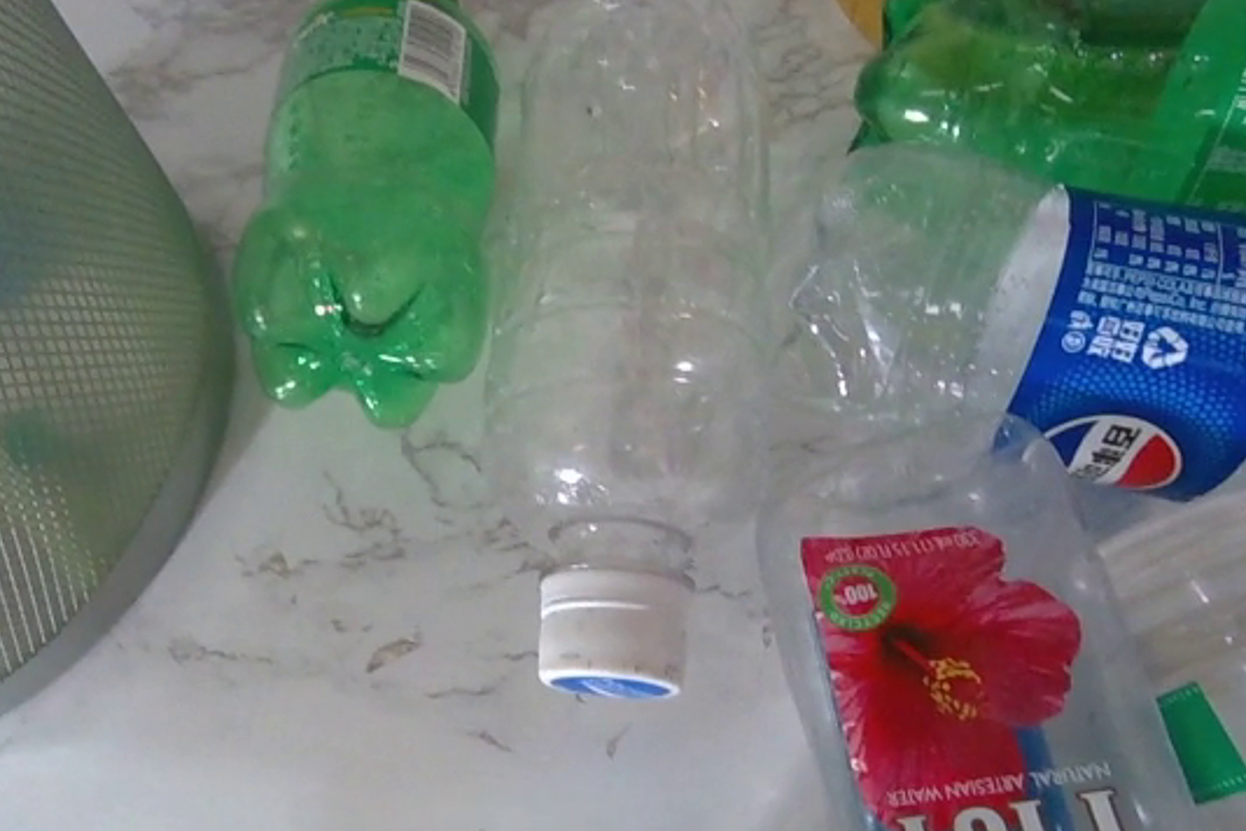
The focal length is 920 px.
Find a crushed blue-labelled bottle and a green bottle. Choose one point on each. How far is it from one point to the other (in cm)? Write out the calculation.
Crushed blue-labelled bottle: pixel (1086, 320), depth ≈ 16.6 cm
Green bottle: pixel (362, 192), depth ≈ 21.4 cm
Gap across the image ≈ 14.6 cm
Depth gap = 21.4 - 16.6 = 4.8 cm
Distance = sqrt(gap across the image^2 + depth gap^2) = sqrt(14.6^2 + 4.8^2) = 15.4 cm
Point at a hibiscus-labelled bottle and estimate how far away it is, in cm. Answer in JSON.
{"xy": [934, 741], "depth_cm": 14.9}
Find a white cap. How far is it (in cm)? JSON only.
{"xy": [612, 631], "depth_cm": 17.7}
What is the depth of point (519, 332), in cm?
20.3
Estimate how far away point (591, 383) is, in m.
0.195
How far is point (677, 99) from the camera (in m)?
0.222
